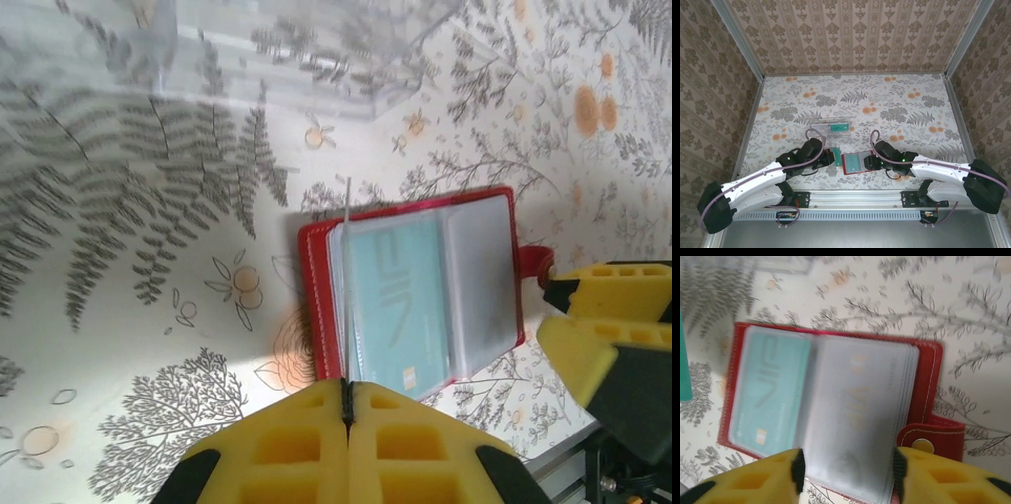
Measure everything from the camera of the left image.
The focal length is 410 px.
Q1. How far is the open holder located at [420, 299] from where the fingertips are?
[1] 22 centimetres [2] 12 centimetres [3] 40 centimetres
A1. 2

